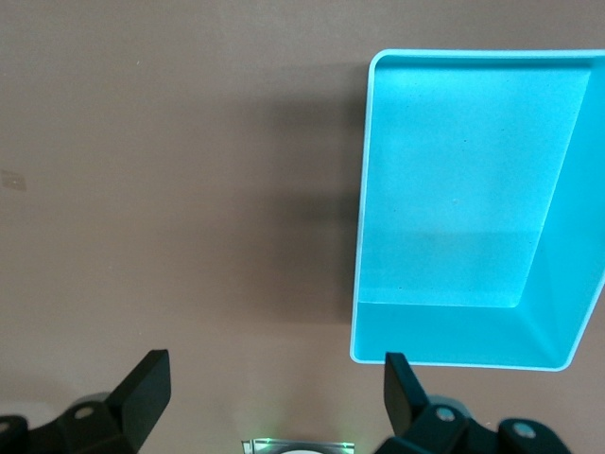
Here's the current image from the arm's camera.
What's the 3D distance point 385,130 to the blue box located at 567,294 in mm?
Approximately 268 millimetres.
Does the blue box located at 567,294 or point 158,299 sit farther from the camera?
Farther: point 158,299
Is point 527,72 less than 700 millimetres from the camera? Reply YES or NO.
YES
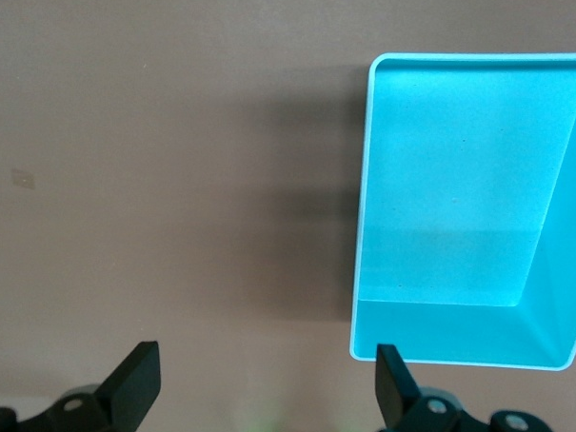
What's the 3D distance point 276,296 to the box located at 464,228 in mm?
Approximately 261 millimetres.
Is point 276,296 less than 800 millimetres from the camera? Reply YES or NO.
YES
